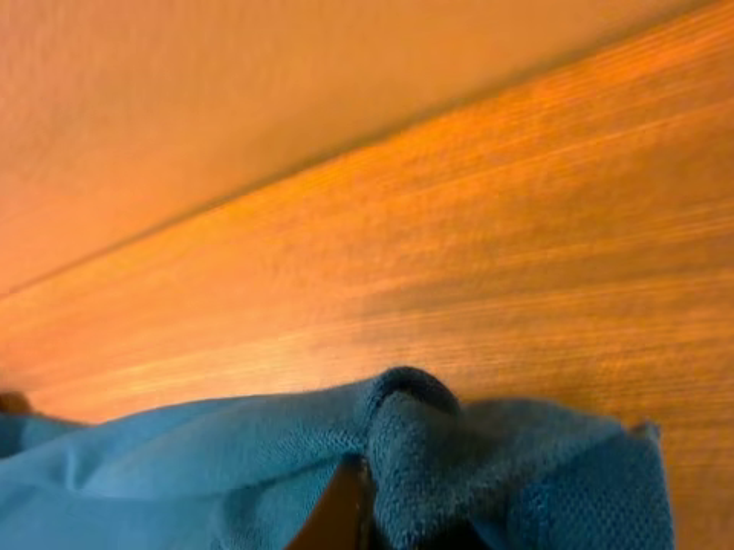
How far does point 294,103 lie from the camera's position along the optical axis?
24.7cm

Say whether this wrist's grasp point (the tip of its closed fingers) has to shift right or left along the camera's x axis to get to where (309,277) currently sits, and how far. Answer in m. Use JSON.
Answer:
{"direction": "left", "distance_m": 0.036}

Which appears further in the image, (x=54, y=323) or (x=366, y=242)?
(x=54, y=323)

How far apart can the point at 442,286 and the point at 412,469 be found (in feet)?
0.516

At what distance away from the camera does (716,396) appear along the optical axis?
0.522ft

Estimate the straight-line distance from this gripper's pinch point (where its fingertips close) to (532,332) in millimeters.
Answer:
122

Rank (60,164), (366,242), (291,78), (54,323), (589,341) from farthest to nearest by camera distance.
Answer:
(54,323) > (60,164) > (366,242) > (291,78) > (589,341)

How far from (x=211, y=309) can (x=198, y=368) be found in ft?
0.117

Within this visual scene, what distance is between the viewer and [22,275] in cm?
41.7

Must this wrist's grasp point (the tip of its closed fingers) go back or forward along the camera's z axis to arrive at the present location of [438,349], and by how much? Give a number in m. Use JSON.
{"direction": "forward", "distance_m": 0.124}

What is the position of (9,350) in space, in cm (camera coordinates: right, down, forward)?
(-28.6, 6.1, 41.3)

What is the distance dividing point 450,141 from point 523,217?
61 mm

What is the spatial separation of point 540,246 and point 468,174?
0.175 feet

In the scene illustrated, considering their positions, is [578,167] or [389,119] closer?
[578,167]

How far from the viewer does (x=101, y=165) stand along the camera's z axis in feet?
0.932

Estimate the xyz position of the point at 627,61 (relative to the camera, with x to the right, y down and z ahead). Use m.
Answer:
(0.116, -0.095, 0.213)

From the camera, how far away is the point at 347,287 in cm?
25.5

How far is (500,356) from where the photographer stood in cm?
20.3

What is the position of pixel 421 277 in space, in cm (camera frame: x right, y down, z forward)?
(2.6, 0.1, 23.4)

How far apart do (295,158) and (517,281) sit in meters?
0.151

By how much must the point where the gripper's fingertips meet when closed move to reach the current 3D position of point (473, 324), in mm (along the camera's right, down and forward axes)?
(41, -13, 119)

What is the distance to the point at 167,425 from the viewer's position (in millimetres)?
277

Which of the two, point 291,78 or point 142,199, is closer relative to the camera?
point 291,78

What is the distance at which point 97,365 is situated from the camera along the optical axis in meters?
0.345

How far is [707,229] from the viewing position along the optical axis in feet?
0.578

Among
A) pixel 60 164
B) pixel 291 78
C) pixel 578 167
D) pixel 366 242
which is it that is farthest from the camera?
pixel 60 164

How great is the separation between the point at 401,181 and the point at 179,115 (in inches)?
4.53
